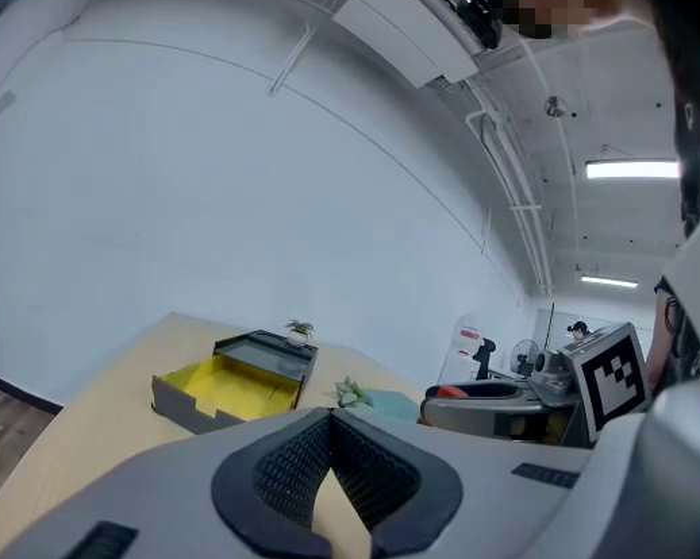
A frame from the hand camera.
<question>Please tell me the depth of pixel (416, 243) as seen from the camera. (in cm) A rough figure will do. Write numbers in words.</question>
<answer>One hundred sixty-two centimetres.</answer>
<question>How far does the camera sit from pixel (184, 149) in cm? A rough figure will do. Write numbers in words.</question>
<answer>Seventy-two centimetres.</answer>
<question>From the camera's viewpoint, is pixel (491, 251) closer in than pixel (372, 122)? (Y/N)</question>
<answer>N.</answer>
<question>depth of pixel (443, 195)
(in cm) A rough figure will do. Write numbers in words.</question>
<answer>One hundred eighty-five centimetres.</answer>
